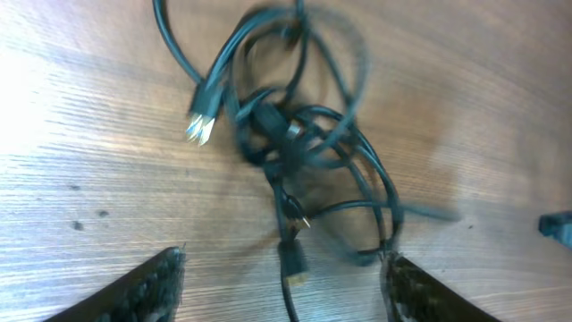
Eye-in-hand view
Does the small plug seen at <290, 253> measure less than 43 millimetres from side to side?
yes
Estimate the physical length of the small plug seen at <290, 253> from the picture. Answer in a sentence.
At its longest, the small plug seen at <290, 253> measures roughly 39 millimetres.
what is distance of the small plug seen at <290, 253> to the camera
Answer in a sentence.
The small plug seen at <290, 253> is at a depth of 232 millimetres.
